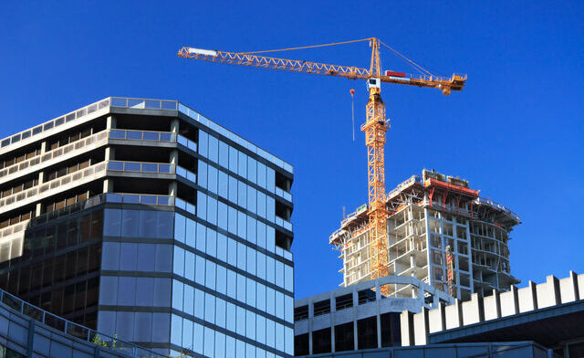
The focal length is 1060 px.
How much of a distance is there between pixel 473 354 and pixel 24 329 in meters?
29.2

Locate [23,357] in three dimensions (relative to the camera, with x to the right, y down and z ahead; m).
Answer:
(-13.54, 8.99, 53.59)

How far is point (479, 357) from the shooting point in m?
67.7

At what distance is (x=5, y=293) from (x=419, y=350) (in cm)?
2829

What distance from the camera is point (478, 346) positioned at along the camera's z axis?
68.1m

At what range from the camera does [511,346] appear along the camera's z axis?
66875 mm

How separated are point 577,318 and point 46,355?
1657 inches

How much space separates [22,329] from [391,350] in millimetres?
25643

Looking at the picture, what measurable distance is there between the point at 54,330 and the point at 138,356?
8692mm

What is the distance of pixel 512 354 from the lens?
66.6 m

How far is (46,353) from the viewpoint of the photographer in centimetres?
5541

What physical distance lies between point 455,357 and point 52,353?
26.4 m

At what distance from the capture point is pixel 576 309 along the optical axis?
79.3 m

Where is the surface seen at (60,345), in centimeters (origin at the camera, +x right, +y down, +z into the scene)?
(-1229, 885, 5650)

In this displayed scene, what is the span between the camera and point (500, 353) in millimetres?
67125

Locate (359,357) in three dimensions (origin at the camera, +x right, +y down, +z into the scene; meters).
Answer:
(4.45, 11.68, 69.62)

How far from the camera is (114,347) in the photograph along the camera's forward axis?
63.2 metres

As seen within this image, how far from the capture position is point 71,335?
5772cm
